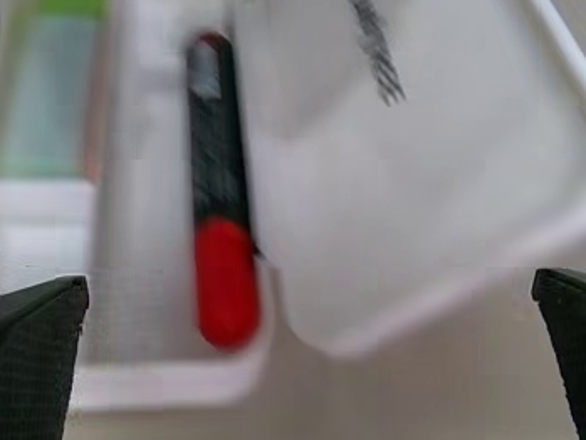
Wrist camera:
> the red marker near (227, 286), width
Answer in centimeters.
About 1.8cm across.
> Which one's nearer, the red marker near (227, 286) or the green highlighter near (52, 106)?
The red marker is closest.
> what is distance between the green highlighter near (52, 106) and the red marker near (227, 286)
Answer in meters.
~0.096m
